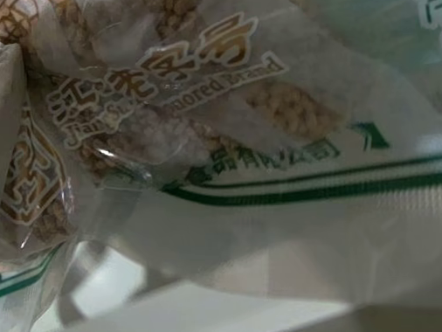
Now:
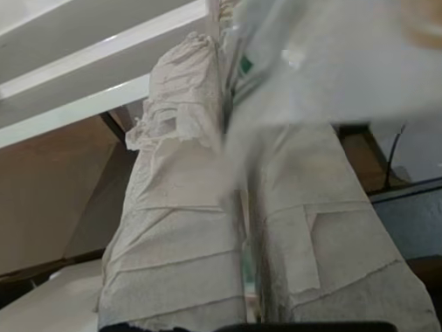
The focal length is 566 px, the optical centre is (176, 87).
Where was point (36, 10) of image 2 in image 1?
out of view
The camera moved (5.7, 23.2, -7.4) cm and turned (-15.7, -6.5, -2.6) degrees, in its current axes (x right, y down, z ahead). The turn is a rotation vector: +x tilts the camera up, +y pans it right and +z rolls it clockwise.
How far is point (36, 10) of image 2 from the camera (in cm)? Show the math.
In image 1: out of view, so can't triangulate
Depth ≈ 66.9 cm
